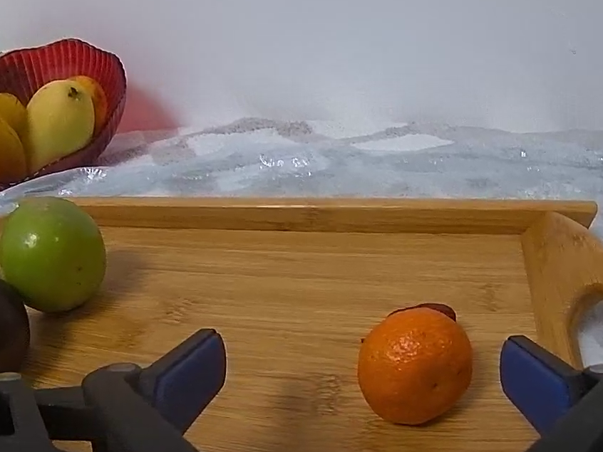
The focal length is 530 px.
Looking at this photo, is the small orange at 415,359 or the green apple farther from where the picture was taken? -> The green apple
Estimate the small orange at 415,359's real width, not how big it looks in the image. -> About 4.1 cm
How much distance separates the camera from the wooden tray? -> About 25.8 cm
